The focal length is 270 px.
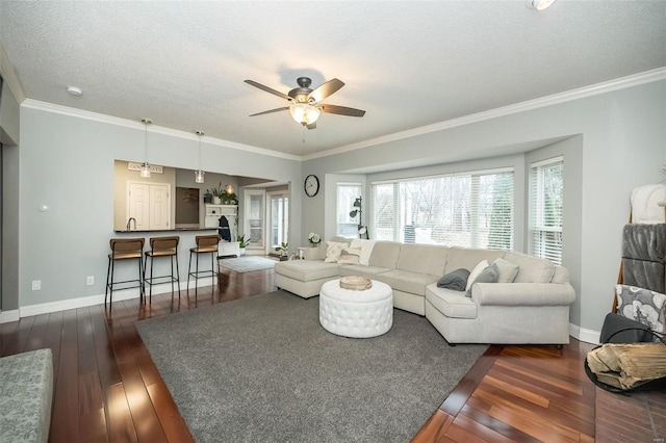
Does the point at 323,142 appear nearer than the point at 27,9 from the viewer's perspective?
No

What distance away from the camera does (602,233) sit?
9.57ft

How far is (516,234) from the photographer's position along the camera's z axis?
4129mm

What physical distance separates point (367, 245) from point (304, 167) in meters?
2.77

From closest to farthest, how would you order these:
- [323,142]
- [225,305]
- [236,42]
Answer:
1. [236,42]
2. [225,305]
3. [323,142]

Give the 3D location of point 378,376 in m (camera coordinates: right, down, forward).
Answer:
(0.38, 1.30, 2.26)

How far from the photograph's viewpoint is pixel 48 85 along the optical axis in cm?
303

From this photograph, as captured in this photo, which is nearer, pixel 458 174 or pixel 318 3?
pixel 318 3

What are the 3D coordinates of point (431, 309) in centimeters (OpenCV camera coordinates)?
(119, 107, 328)

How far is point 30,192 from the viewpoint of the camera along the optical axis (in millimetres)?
3506

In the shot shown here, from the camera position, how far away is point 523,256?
3.22m

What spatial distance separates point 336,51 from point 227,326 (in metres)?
3.18

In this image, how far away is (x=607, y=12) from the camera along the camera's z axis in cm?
188

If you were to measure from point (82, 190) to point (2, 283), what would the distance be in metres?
1.41

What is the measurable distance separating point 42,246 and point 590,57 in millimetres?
6544

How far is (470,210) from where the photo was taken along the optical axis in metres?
4.66

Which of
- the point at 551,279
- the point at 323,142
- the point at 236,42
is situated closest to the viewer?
the point at 236,42

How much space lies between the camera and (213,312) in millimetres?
3730

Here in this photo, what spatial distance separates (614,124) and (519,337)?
2.45m

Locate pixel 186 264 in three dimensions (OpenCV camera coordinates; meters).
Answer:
(-2.69, 0.79, 4.97)

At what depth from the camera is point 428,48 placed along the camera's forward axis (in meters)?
2.28

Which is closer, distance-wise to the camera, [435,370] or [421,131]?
[435,370]

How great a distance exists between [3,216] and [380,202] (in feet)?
18.9
